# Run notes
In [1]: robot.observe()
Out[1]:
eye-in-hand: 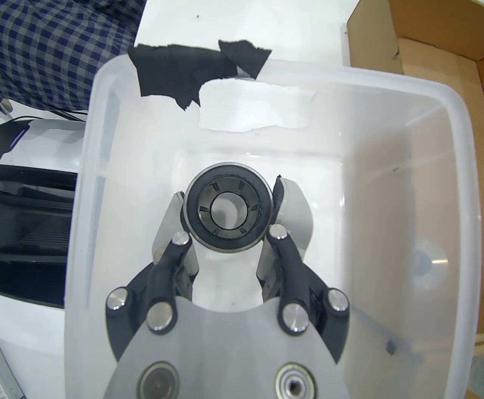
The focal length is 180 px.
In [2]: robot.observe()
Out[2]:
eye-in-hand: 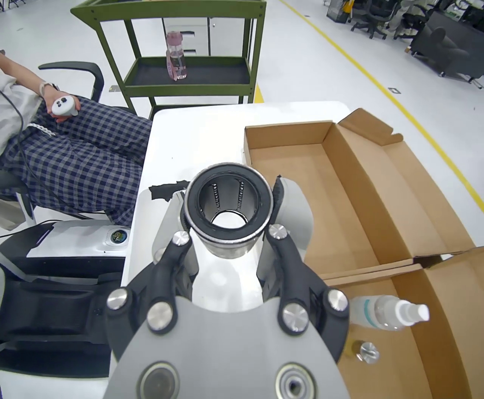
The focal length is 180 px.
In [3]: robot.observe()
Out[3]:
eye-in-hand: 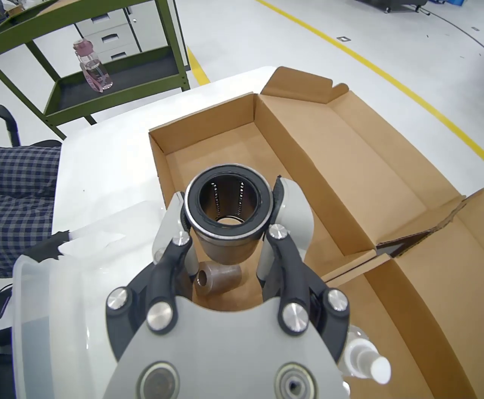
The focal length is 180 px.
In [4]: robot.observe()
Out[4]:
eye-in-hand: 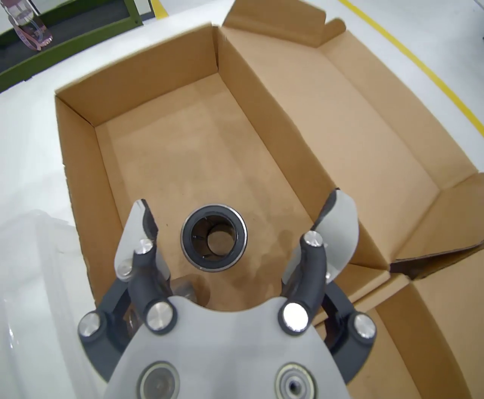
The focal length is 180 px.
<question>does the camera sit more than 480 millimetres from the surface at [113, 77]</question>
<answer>no</answer>
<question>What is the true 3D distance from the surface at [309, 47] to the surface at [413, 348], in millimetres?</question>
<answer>roughly 403 millimetres</answer>
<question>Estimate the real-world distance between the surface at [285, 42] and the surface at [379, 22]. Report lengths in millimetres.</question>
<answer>roughly 1593 millimetres</answer>
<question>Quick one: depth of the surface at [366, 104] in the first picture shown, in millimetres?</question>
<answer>roughly 101 millimetres</answer>
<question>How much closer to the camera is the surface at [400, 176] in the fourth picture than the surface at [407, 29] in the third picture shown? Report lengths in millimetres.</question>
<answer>1395 millimetres</answer>
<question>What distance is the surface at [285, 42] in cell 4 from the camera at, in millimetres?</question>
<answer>roughly 246 millimetres</answer>
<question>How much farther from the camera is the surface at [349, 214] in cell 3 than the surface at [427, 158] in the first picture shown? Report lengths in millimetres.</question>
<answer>112 millimetres</answer>
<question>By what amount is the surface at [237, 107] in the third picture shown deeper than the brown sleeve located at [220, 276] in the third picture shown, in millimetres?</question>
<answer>roughly 127 millimetres</answer>
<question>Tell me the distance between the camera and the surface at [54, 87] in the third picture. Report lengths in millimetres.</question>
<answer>roughly 815 millimetres</answer>
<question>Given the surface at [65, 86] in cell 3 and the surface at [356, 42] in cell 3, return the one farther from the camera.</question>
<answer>the surface at [356, 42] in cell 3</answer>
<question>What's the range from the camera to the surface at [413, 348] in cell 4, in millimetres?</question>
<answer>roughly 136 millimetres</answer>
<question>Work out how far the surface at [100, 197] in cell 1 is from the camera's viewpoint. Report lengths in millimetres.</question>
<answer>roughly 87 millimetres</answer>
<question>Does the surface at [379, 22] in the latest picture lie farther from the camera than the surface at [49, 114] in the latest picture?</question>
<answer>yes</answer>
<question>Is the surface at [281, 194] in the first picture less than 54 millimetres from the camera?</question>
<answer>no</answer>
